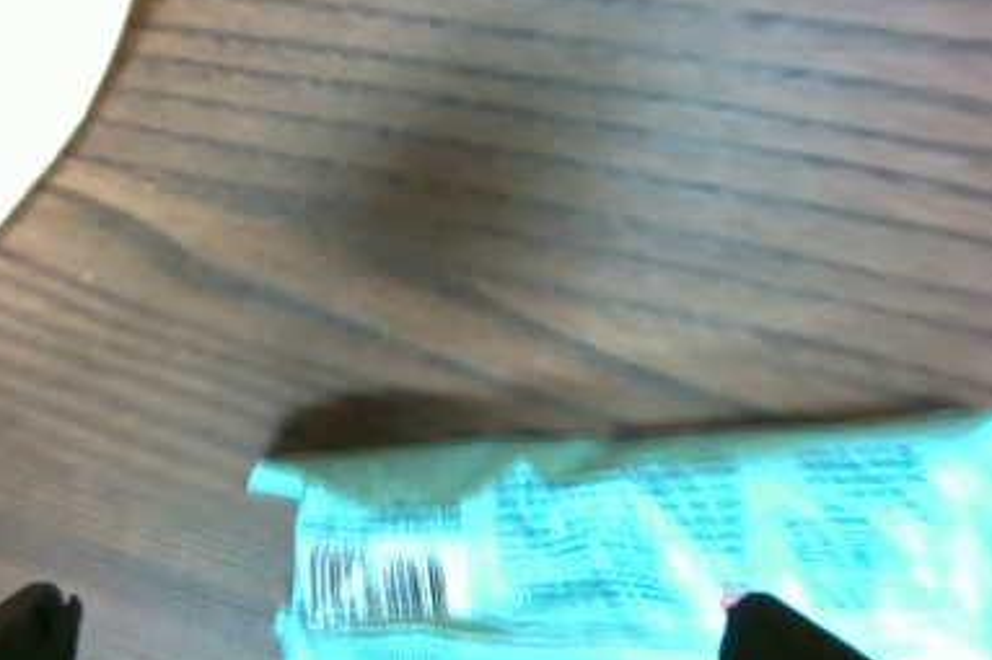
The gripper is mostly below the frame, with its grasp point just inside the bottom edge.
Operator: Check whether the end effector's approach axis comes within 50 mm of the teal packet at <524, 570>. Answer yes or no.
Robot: Yes.
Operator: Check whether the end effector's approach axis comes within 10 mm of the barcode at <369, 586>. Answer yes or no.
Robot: No.
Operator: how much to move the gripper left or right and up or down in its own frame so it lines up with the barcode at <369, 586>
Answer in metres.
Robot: Left 0.009 m and down 0.023 m.
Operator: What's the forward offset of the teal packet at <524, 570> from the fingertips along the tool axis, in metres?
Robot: ~0.033 m.
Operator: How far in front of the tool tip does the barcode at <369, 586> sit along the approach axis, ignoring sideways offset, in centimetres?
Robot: ~3.4 cm.
